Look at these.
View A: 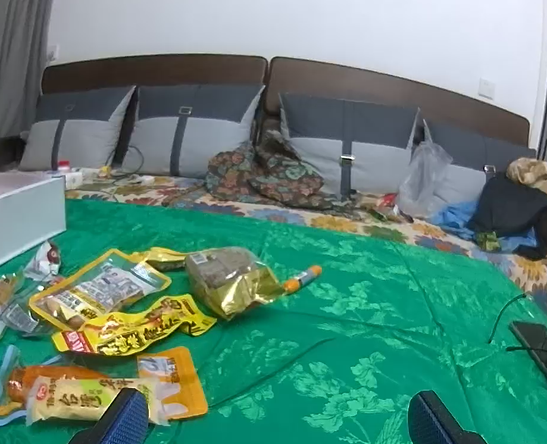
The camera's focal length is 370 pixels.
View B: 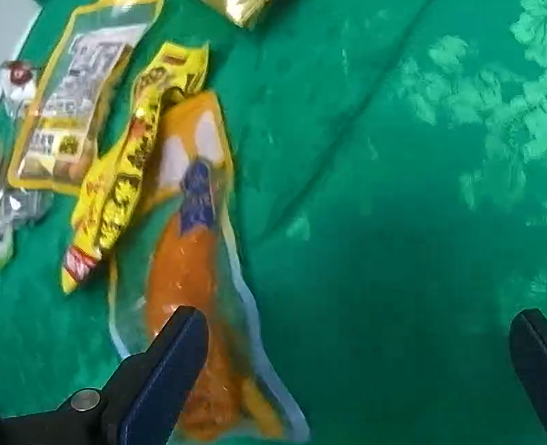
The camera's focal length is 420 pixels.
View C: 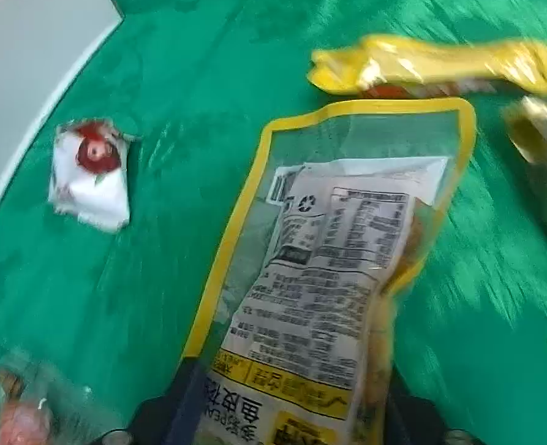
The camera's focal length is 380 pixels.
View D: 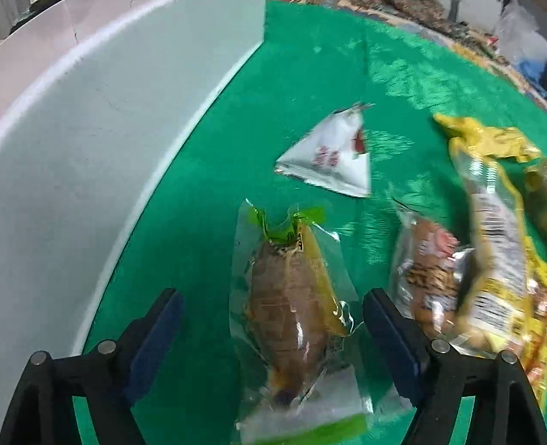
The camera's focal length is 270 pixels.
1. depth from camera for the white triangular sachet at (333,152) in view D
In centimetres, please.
13.9
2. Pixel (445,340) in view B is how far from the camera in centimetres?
13.7
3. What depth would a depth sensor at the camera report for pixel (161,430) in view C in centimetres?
7.6
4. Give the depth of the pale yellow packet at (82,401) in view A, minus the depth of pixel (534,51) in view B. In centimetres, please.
5.7
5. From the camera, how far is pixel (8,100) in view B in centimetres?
33.4
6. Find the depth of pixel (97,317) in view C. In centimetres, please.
16.9
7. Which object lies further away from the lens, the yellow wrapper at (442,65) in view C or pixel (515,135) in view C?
yellow wrapper at (442,65) in view C
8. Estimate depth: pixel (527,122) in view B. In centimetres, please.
14.2
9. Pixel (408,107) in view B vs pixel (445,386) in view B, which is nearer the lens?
pixel (445,386) in view B
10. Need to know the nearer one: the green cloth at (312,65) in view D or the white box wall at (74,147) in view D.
white box wall
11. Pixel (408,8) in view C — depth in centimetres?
22.6
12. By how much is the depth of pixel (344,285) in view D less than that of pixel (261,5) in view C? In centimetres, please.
13.0
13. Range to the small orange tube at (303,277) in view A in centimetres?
47.8
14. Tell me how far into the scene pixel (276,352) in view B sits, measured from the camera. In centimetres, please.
16.7
